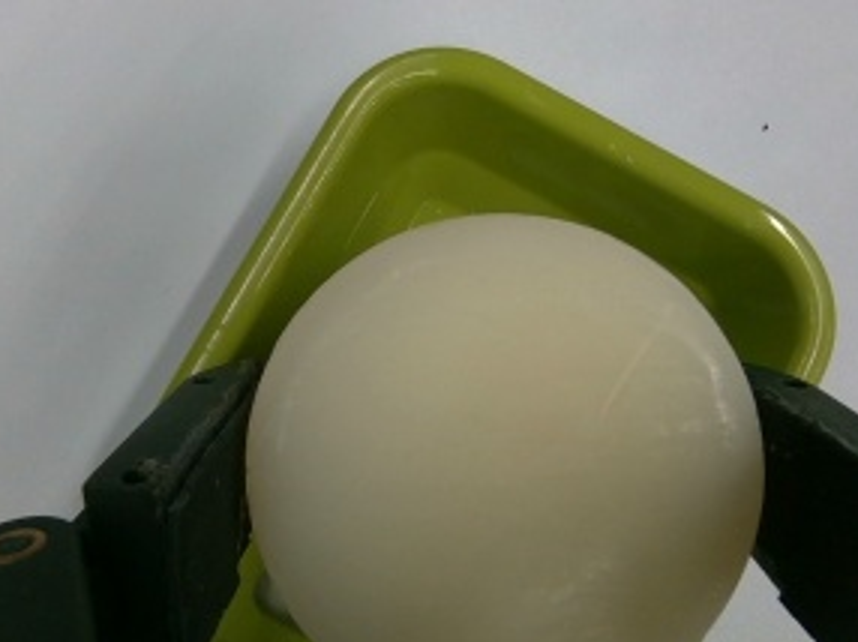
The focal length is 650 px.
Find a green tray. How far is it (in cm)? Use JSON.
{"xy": [451, 139], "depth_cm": 12.7}
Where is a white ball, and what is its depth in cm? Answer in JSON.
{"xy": [505, 445], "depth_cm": 7.5}
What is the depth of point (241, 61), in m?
0.14
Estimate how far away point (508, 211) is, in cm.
13.5
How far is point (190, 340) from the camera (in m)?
0.14
